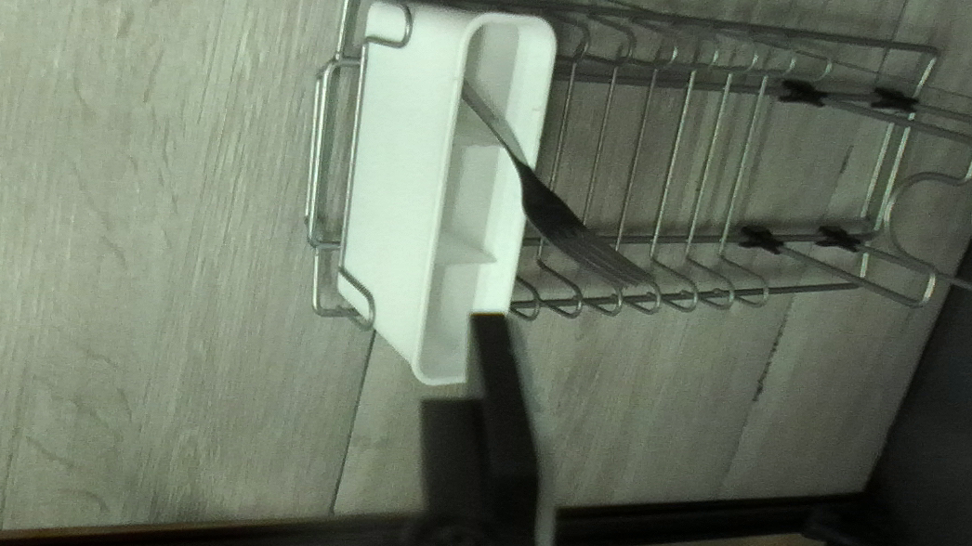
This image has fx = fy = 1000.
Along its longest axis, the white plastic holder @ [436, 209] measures 15.3 centimeters.
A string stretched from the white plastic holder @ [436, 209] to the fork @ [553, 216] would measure 4.7 centimeters.
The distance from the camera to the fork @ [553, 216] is 40.2 centimeters.
